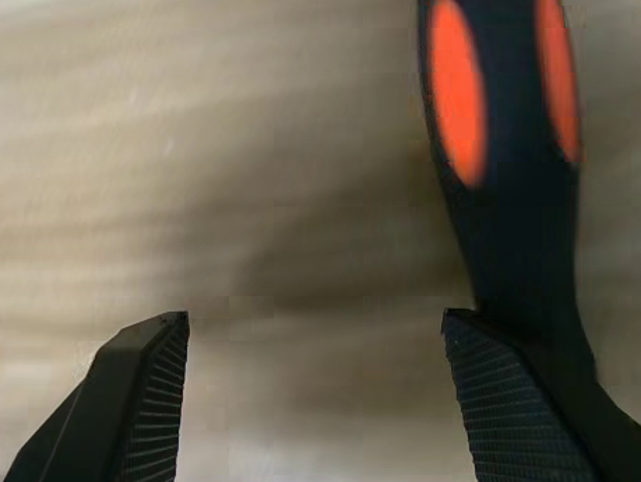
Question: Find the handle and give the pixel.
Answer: (497, 122)

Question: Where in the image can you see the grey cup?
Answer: I can't spot any grey cup.

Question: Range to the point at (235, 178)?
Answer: 121 mm

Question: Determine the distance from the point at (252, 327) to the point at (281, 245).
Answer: 19 mm

